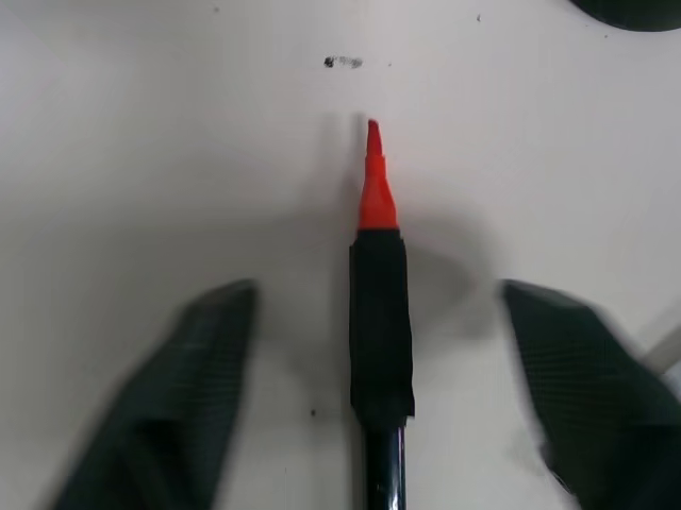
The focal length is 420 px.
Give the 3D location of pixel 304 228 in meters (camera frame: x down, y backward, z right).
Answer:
(-0.007, -0.105, -0.009)

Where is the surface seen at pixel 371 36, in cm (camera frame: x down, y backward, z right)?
(-5.9, -11.1, 0.8)

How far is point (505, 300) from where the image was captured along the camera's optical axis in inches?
3.77

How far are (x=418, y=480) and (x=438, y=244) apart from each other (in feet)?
0.188

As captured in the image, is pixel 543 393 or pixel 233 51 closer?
pixel 543 393

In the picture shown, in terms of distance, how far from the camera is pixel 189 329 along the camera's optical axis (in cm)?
7.8

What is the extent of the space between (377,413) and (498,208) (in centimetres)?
6.1

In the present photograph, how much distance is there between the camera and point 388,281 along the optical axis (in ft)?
0.319

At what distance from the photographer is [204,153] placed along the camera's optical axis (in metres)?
0.104

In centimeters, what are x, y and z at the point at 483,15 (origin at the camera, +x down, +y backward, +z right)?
(-6.7, -11.5, 4.0)

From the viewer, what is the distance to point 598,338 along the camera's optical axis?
72 millimetres

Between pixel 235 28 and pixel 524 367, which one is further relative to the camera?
pixel 235 28

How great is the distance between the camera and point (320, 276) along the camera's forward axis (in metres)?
0.103

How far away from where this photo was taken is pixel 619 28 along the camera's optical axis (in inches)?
4.75

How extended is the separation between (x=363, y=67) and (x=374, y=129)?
0.019 m

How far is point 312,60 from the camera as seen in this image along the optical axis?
10.9 cm

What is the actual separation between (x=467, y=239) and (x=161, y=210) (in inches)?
3.01

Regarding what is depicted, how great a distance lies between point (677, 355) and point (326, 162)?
0.354ft

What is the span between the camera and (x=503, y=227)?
0.109 metres

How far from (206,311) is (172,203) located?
3.2 centimetres
